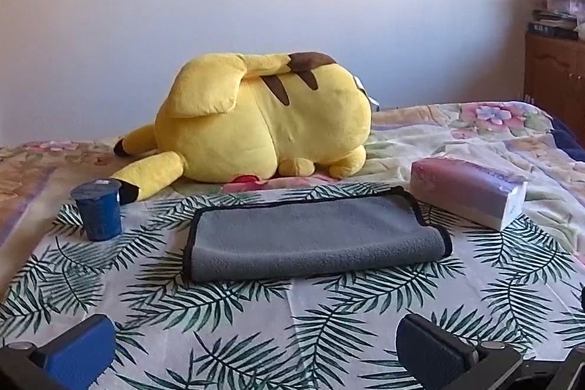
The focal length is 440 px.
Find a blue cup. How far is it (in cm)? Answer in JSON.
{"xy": [97, 209], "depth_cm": 49.9}
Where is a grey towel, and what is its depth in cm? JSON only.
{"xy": [307, 236], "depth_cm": 48.6}
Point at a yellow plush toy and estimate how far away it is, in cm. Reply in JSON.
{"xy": [260, 127], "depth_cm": 69.0}
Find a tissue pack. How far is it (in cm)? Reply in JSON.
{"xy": [466, 192], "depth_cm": 50.7}
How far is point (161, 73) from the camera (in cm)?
158.9
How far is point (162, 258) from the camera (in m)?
0.479
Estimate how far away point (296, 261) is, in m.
0.428
